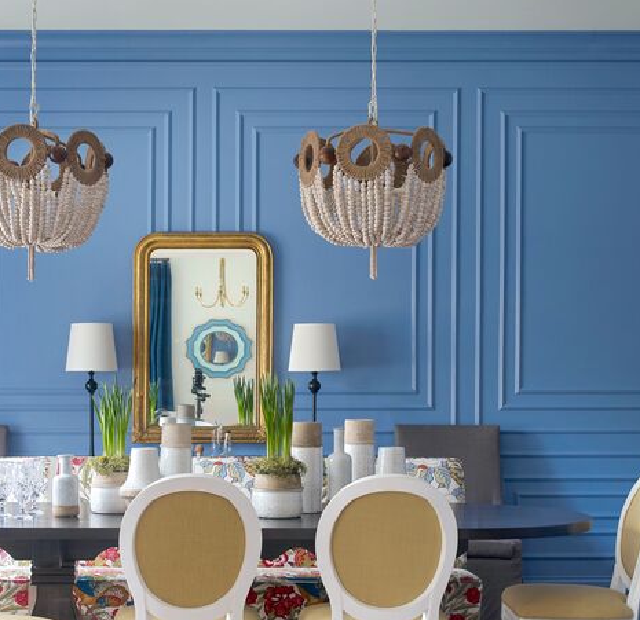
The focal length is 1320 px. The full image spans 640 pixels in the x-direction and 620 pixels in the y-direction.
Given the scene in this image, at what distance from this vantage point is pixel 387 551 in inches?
157

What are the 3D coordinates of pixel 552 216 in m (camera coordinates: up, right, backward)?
(0.45, 1.13, -6.58)

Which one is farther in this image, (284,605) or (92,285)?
(92,285)

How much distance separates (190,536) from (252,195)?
9.34 feet

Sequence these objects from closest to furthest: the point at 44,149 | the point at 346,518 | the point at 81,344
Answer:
the point at 346,518 → the point at 44,149 → the point at 81,344

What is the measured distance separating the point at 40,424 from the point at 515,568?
234 centimetres

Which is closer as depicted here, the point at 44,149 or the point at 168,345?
the point at 44,149

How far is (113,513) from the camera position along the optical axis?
14.8 feet

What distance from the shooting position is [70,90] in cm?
638

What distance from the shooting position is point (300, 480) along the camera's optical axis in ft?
14.7

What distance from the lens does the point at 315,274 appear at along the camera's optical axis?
21.2ft

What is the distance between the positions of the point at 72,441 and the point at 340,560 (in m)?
2.66

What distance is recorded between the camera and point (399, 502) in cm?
398

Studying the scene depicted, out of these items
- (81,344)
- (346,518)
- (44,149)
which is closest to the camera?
(346,518)

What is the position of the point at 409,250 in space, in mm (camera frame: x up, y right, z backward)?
(286, 431, -6486)

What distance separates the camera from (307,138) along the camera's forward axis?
15.8 feet

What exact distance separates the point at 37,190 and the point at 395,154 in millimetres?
1307

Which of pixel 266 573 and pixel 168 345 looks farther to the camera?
pixel 168 345

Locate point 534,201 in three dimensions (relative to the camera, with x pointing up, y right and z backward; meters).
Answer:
(0.53, 1.04, -6.58)

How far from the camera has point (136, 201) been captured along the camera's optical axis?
6404 mm

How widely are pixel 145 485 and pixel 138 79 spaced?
2.53 metres

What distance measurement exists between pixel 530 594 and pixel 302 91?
2.90 meters

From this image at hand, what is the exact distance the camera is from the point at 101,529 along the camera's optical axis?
415 cm
